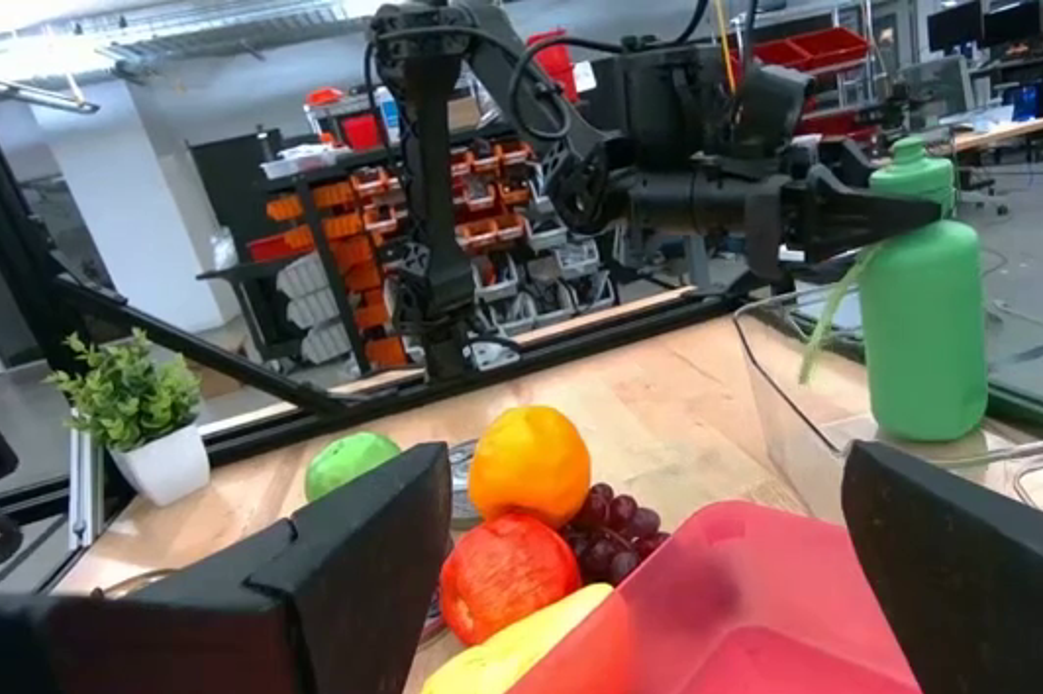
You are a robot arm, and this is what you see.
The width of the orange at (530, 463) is 6.5 cm.
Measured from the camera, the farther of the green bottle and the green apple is the green apple.
